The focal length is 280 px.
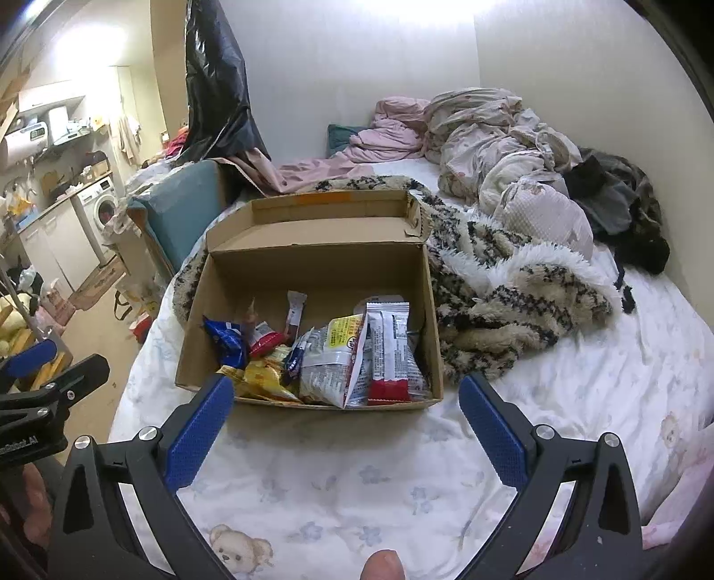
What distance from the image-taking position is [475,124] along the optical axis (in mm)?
901

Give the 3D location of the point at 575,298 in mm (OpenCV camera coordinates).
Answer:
(352, 3, 312)

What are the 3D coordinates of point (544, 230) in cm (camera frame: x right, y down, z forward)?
(37.6, -12.6, 41.2)

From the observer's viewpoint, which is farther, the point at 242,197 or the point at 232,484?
the point at 242,197

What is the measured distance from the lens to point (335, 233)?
36.4 cm

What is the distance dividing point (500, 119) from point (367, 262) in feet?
3.425

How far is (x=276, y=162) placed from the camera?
154.2 cm

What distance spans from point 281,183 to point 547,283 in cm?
99.2

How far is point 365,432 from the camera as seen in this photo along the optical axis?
285mm

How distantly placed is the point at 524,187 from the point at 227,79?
1.058 meters

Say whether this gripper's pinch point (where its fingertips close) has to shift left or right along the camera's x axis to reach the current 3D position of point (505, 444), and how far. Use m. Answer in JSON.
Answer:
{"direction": "right", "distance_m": 0.050}

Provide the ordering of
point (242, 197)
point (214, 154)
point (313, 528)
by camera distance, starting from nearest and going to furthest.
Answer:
point (313, 528) → point (214, 154) → point (242, 197)

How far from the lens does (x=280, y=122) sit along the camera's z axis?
140.5 centimetres

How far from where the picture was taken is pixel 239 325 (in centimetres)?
38.2

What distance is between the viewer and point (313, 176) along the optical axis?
3.824 feet

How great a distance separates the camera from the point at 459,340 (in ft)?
1.042

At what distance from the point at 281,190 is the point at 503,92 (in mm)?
1091

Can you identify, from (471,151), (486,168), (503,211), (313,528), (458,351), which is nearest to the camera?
(313,528)

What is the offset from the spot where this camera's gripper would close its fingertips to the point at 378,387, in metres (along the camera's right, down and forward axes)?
(0.029, 0.048, 0.117)

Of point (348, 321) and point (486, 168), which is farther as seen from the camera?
point (486, 168)

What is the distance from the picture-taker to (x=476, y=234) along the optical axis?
43.2 centimetres

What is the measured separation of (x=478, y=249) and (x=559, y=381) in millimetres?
242

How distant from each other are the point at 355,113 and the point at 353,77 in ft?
0.811

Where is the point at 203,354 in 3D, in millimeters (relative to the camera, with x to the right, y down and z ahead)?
(-180, 72, 310)

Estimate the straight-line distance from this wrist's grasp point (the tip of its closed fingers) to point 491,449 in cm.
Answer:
7.5

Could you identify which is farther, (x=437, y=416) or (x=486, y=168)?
(x=486, y=168)

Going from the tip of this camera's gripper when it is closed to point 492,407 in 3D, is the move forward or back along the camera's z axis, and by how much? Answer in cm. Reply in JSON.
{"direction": "back", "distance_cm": 4.8}
